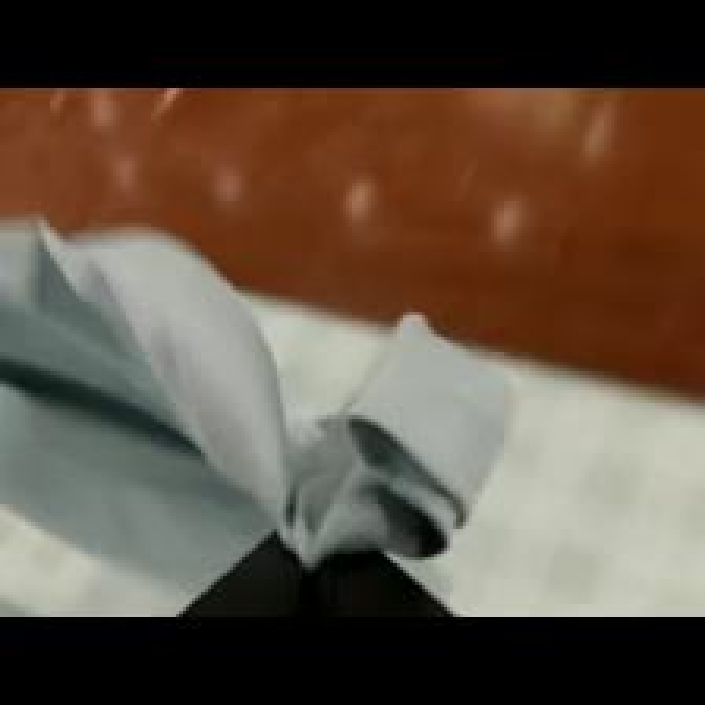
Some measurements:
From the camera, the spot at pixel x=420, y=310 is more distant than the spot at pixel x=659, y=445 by 134 millimeters.
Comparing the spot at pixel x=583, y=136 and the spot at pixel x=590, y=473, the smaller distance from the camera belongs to the spot at pixel x=590, y=473.
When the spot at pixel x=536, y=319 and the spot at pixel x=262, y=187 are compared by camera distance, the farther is the spot at pixel x=262, y=187.
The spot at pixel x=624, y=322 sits 623 millimeters from the camera.
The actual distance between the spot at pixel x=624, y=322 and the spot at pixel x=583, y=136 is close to 190 millimeters.
